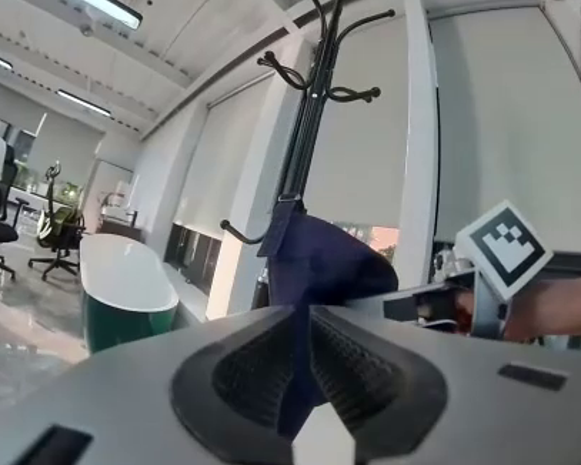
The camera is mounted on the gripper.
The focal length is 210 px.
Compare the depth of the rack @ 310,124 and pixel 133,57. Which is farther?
Pixel 133,57.
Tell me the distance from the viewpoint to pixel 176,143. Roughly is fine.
Around 2.5 m.
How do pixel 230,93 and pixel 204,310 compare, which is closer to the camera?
Pixel 204,310.
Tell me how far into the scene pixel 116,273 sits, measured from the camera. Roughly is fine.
Around 1.2 m.
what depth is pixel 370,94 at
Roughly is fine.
Around 0.4 m.
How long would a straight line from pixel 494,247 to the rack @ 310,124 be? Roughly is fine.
Around 0.4 m.
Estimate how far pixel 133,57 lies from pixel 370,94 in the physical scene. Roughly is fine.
Around 3.3 m.
